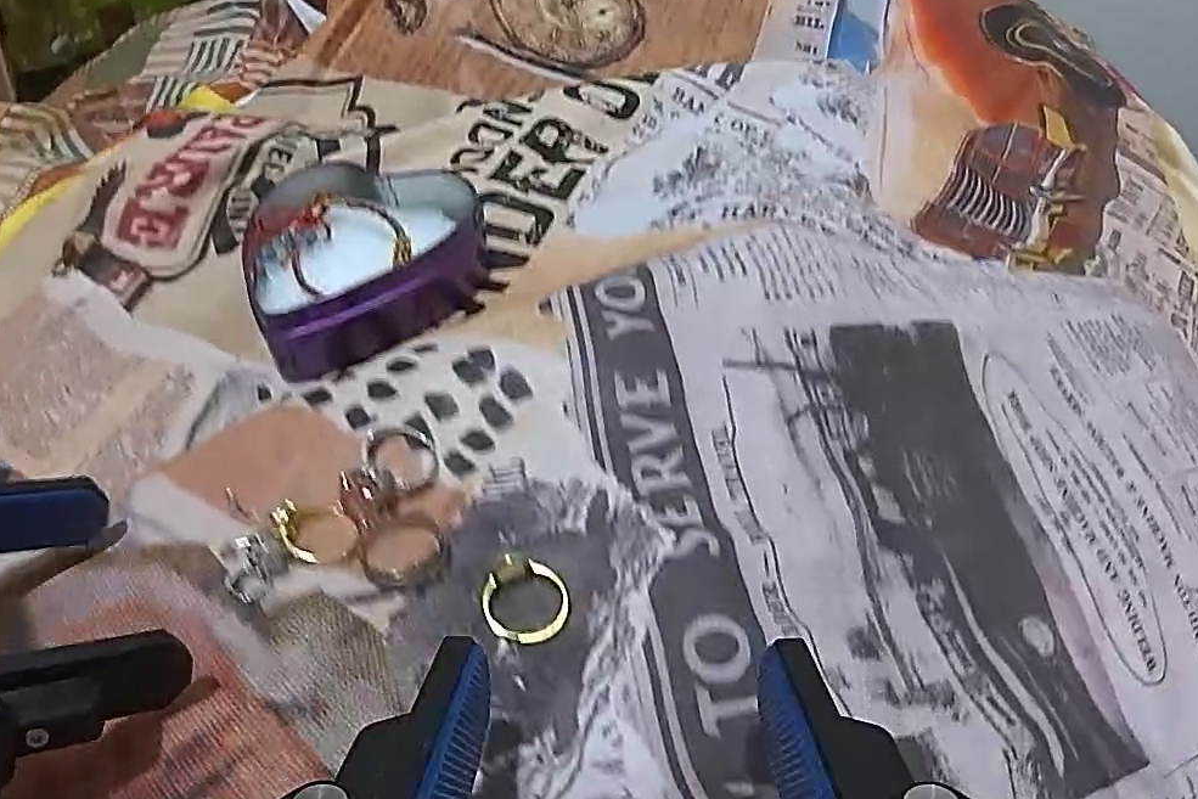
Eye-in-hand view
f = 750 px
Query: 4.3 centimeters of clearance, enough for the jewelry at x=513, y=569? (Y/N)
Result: Y
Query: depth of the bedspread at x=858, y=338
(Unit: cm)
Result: 23.8 centimeters
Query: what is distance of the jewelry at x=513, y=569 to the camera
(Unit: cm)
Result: 17.0 centimeters
